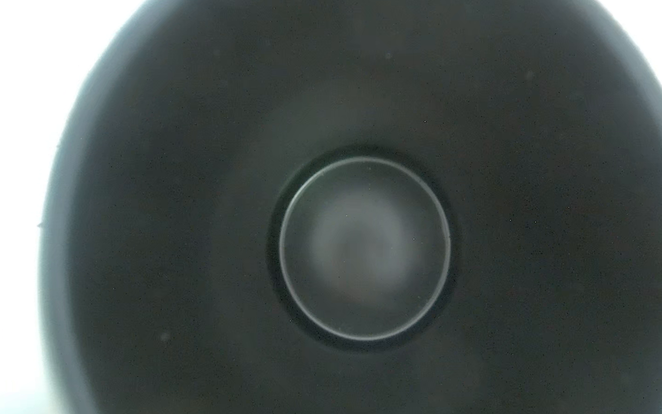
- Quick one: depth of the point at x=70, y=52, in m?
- 0.162 metres.
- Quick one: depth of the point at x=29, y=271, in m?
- 0.152 metres.
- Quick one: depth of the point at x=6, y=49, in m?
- 0.164 metres.
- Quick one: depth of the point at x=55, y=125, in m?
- 0.158 metres.
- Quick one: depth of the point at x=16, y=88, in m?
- 0.162 metres.
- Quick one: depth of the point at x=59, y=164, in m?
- 0.061 metres.
